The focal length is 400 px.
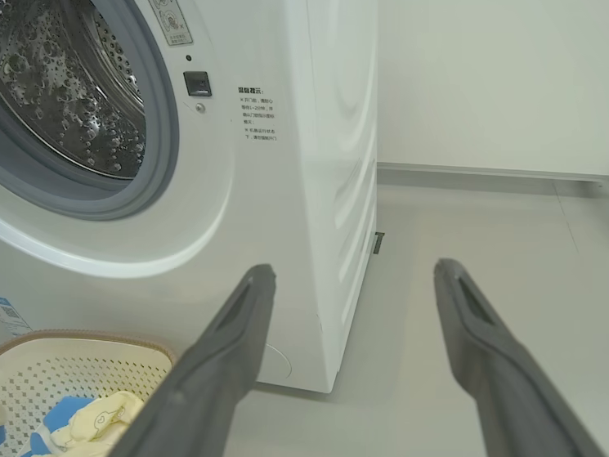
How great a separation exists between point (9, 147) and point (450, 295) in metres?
0.585

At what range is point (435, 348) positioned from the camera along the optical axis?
651mm

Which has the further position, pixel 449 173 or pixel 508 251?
pixel 449 173

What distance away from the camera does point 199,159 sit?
0.415m

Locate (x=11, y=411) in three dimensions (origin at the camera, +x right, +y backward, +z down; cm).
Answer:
(-39.6, -59.7, 24.9)

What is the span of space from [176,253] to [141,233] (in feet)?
0.161

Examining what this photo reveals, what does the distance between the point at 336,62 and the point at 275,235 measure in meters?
0.187

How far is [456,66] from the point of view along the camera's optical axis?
2.758 feet

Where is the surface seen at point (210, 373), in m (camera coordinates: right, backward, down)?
(-0.017, -0.077, 0.026)

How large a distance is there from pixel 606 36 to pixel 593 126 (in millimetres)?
193

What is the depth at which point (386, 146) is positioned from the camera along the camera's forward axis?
0.994m

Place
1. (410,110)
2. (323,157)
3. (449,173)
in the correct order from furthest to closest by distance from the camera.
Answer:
(449,173) → (410,110) → (323,157)

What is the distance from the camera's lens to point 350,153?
53.0 centimetres

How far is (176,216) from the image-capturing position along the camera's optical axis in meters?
0.474

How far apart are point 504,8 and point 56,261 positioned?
0.880 meters

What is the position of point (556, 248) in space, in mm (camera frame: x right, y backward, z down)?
(533, -806, 44)

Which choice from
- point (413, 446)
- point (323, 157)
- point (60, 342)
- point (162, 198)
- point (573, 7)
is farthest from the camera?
point (573, 7)

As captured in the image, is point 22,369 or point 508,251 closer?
point 22,369

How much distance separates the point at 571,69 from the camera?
0.780 m

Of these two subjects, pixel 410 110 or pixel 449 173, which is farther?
pixel 449 173

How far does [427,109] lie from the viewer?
0.914m

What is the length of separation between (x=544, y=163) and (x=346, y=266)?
2.113 ft

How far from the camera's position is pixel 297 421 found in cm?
58.9
